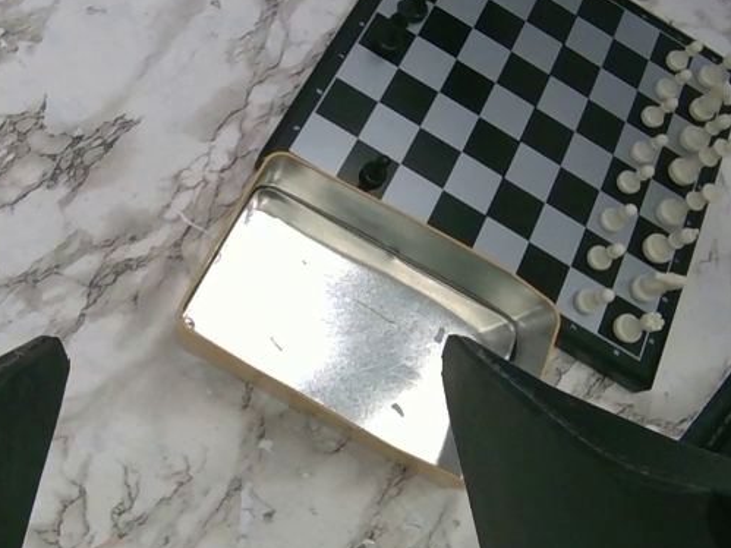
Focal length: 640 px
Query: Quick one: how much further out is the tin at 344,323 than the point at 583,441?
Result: 11.5 inches
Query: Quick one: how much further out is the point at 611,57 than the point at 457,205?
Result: 3.0 inches
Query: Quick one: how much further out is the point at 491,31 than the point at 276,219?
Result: 3.0 inches
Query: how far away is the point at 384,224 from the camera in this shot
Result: 14.9 inches
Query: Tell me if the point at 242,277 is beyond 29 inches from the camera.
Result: no
